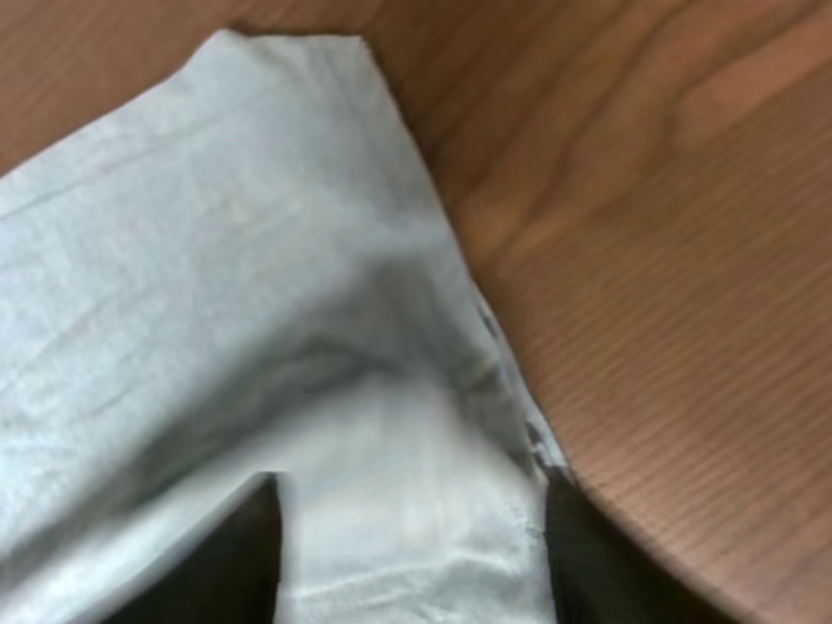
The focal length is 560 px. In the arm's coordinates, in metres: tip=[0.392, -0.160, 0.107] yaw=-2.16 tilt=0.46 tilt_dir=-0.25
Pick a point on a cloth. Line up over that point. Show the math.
Cloth: pixel (184, 318)
Where the gripper would land: (461, 405)
Offset right in the image ≈ -0.111 m
Offset up in the image ≈ 0.031 m
Image right, in the arm's axes = (cos(yaw), sin(yaw)) = (cos(-2.16), sin(-2.16)) = (-0.556, -0.831)
Image up, in the arm's axes = (-sin(yaw), cos(yaw)) = (0.831, -0.556)
Move = offset right × image right + offset up × image up = -0.111 × (-0.556, -0.831) + 0.031 × (0.831, -0.556) = (0.087, 0.075) m
Goal = tip + move = (0.392, -0.160) + (0.087, 0.075) = (0.479, -0.085) m
Length of the move = √(0.087² + 0.075²) = 0.115 m
Lined up before the move (within 0.02 m)? 0.115 ≥ 0.02, so no
